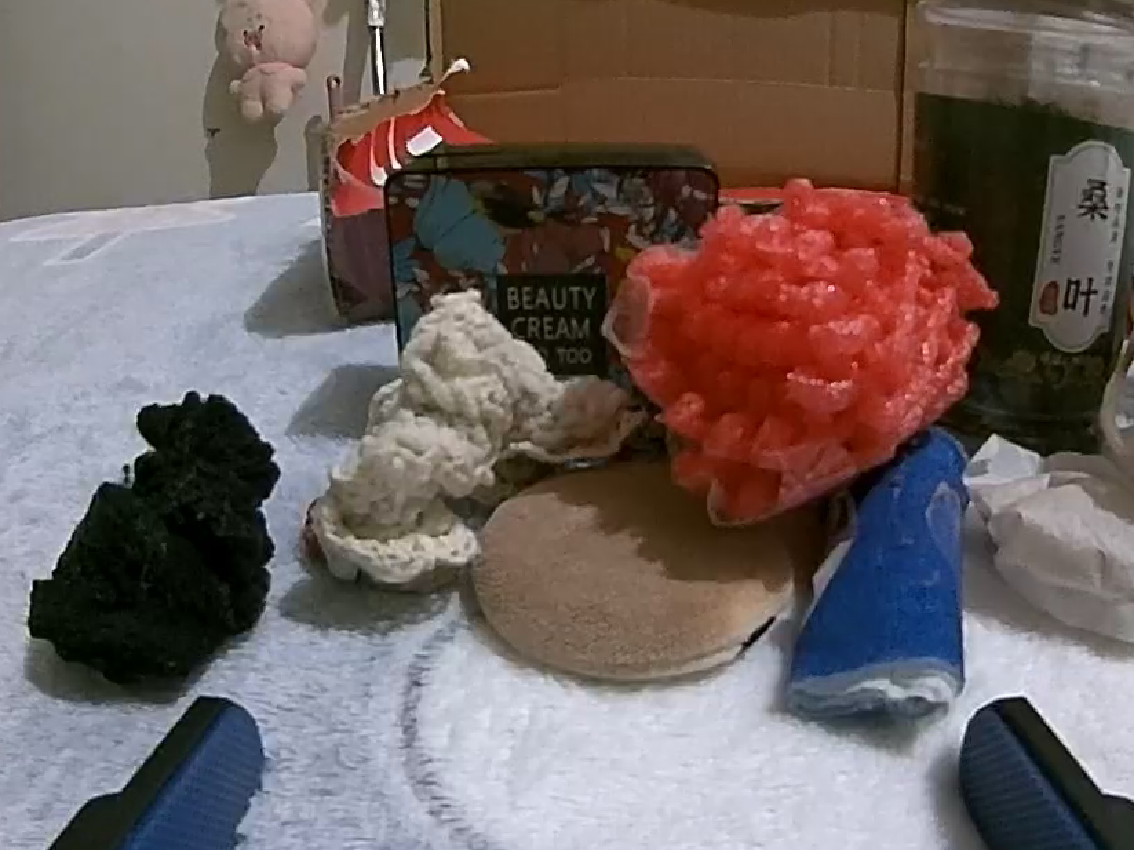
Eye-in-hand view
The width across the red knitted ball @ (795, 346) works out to 1.7 inches.
